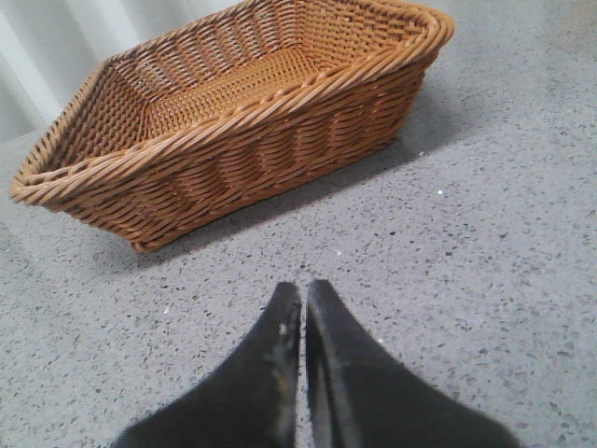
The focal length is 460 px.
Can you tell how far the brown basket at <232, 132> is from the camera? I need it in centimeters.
21.5 centimeters or so.
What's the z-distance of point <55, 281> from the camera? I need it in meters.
I'd say 0.272 meters.
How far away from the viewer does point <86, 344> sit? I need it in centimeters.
The depth is 21.7 centimeters.
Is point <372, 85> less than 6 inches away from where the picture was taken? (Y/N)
N
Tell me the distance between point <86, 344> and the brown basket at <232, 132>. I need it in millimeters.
That's roughly 121 millimeters.
